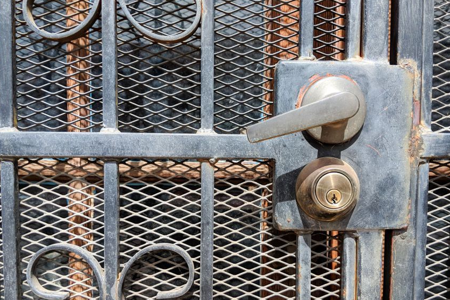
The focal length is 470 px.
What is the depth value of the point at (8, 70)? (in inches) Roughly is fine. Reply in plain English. Roughly 19 inches.
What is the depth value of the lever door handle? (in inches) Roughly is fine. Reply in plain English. Roughly 17 inches.
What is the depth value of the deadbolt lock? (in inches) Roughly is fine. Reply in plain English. Roughly 18 inches.
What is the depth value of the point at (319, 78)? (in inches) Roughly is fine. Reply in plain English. Roughly 19 inches.
